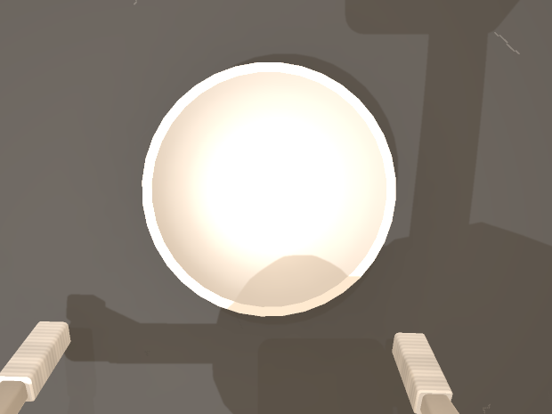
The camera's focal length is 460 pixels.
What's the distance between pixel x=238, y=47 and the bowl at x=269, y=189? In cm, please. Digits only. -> 5.2
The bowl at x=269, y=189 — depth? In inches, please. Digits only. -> 6.4
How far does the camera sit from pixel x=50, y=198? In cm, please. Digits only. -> 16.2
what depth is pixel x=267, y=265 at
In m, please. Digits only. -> 0.161
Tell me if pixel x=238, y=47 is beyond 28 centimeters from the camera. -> no
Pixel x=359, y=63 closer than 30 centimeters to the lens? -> yes
